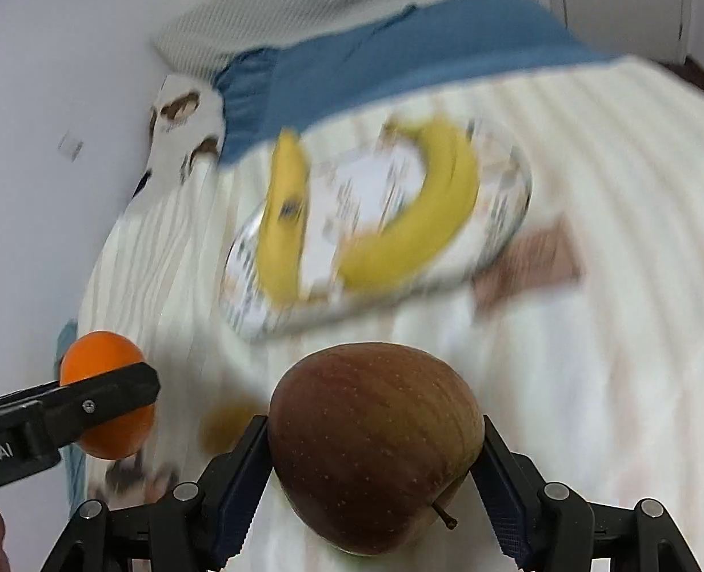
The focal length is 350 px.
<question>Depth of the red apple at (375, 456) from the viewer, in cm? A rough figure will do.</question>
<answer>7</answer>
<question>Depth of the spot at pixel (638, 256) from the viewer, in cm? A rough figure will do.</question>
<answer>16</answer>
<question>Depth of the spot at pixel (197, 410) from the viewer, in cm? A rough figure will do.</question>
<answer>26</answer>
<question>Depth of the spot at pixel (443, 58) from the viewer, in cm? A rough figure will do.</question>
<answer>80</answer>
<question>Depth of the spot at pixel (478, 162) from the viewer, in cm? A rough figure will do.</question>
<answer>24</answer>
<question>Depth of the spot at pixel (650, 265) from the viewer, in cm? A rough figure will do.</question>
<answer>15</answer>
